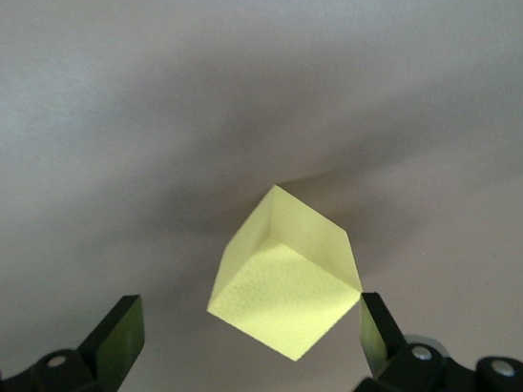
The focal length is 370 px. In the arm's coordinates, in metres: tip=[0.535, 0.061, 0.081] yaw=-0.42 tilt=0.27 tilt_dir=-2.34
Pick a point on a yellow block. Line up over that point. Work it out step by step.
Yellow block: at (284, 288)
Where the gripper would land: (259, 265)
Error right in the image ≈ 0.013 m
Error up in the image ≈ -0.014 m
Image right, in the arm's axes = (cos(yaw), sin(yaw)) = (cos(-0.42), sin(-0.42)) = (0.913, -0.408)
Image up, in the arm's axes = (-sin(yaw), cos(yaw)) = (0.408, 0.913)
Move = error right × image right + error up × image up = 0.013 × (0.913, -0.408) + (-0.014) × (0.408, 0.913) = (0.006, -0.018) m
Goal = tip + move = (0.535, 0.061) + (0.006, -0.018) = (0.541, 0.043) m
Length of the move = √(0.006² + (-0.018)²) = 0.019 m
Lined up to begin with (within 0.02 m)? 0.019 < 0.02, so yes
